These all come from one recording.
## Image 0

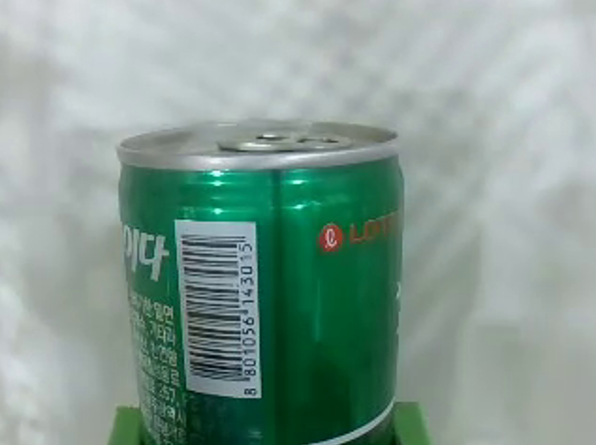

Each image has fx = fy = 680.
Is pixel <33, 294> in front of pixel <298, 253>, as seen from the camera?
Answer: No
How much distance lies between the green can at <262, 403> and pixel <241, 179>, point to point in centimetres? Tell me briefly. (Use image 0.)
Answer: Roughly 3.7 cm in a straight line.
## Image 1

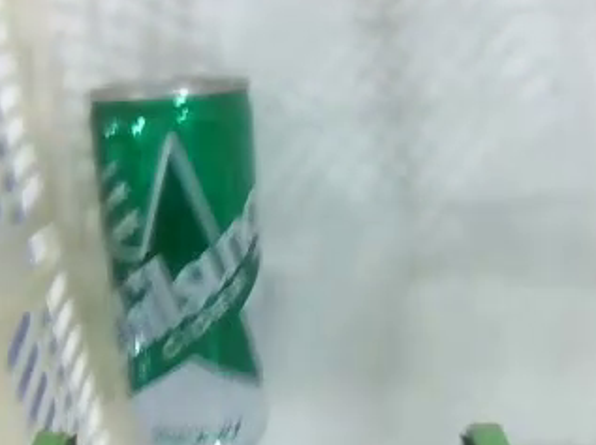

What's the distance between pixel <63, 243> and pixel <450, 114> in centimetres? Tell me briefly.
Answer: Approximately 14.8 cm.
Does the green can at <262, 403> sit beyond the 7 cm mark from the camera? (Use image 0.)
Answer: Yes
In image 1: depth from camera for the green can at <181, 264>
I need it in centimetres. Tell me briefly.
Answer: 20.2 cm or so.
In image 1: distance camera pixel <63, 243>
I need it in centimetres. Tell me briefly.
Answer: About 24.4 cm.
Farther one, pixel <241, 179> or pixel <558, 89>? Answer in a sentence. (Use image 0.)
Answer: That would be pixel <558, 89>.
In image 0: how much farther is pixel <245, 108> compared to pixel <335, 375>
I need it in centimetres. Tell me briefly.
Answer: 4.4 cm behind.
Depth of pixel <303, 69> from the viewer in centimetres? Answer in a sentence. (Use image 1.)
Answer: I'd say 23.1 cm.
